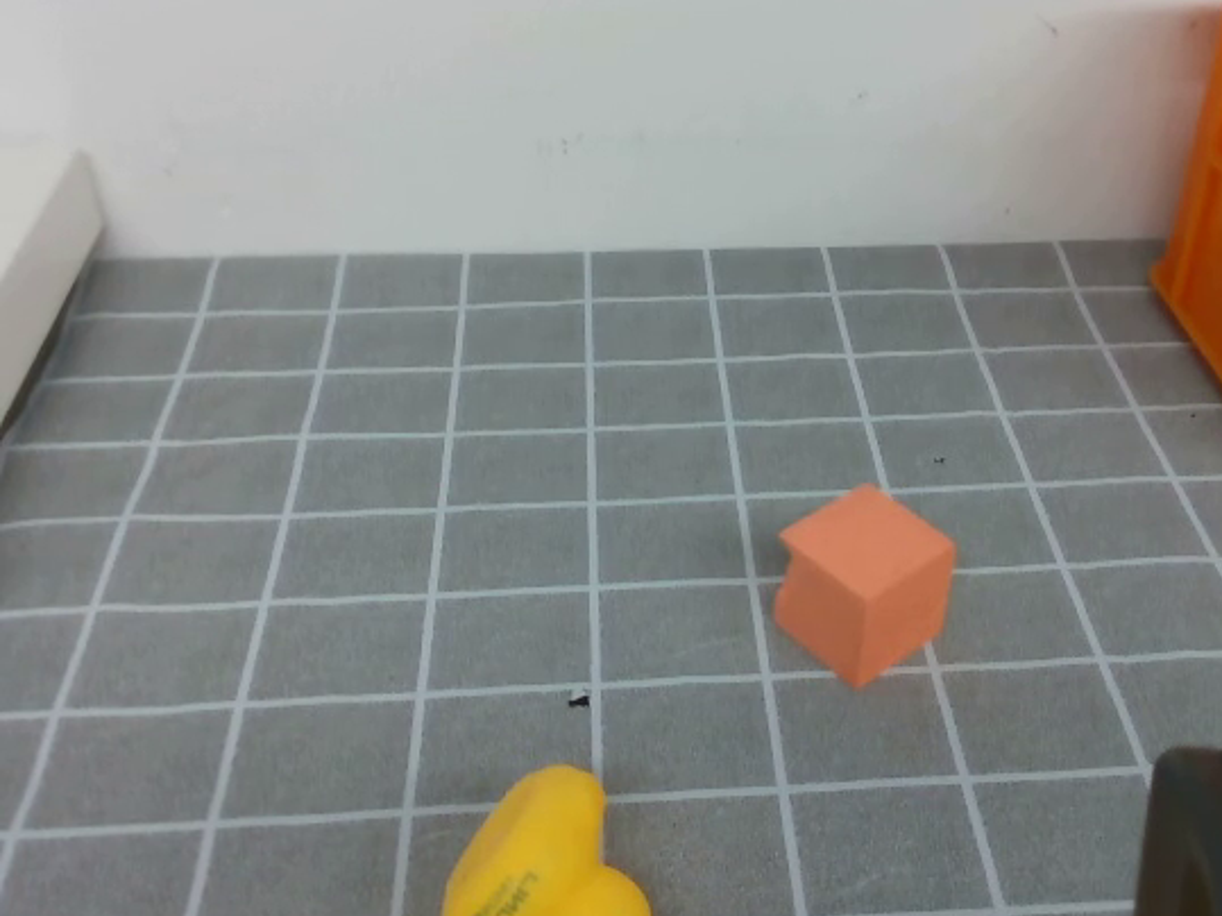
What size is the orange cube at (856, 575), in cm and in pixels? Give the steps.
Physical size ~ 5.4 cm
Edge pixels: (795, 523), (930, 638)
Apparent size = sqrt((930 - 795)**2 + (638 - 523)**2) = 177 px
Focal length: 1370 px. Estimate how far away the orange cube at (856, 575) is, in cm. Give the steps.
Depth = focal length * physical size / apparent size = 1370 * 5.4 / 177 = 41.8 cm
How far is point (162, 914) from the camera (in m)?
0.338
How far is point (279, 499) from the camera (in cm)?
45.9
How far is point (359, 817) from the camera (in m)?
0.361
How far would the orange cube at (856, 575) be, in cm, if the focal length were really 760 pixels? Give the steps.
Depth = focal length * physical size / apparent size = 760 * 5.4 / 177 = 23.2 cm
